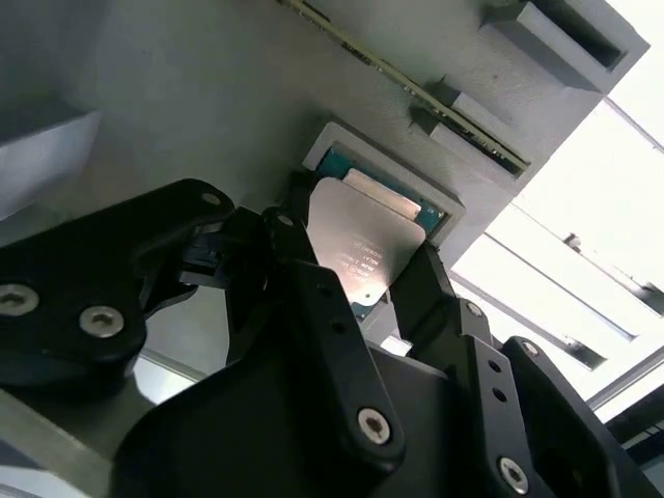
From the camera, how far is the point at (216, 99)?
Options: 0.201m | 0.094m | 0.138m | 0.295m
0.138m
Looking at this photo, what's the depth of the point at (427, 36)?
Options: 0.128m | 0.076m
0.128m
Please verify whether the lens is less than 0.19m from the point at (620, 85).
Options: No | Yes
Yes
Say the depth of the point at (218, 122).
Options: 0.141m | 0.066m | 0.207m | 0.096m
0.141m
